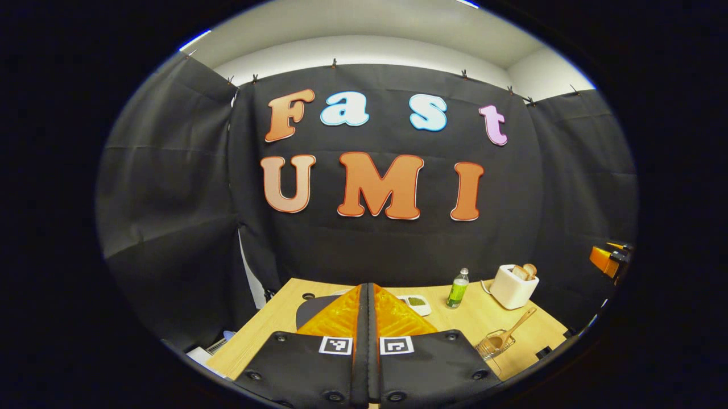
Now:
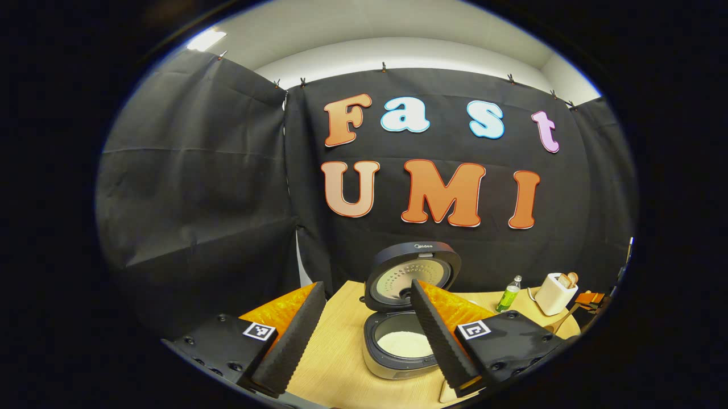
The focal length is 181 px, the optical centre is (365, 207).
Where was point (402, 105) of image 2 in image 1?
[344, 100]
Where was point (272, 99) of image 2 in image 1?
[221, 95]
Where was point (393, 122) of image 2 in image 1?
[333, 116]
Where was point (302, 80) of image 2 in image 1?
[254, 77]
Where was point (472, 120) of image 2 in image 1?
[413, 113]
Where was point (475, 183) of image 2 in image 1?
[412, 175]
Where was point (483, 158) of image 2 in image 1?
[422, 150]
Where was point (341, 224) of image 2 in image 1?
[281, 220]
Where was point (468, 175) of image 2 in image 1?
[405, 167]
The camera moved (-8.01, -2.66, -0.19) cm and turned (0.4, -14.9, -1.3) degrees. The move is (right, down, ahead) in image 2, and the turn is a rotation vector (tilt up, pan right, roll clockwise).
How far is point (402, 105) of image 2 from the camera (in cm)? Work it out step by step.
In image 1: (344, 100)
Lens distortion: too large to triangulate
Depth by eye ~ 76.3 cm
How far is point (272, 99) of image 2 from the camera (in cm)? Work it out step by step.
In image 1: (221, 95)
Lens distortion: too large to triangulate
Depth by eye ~ 83.5 cm
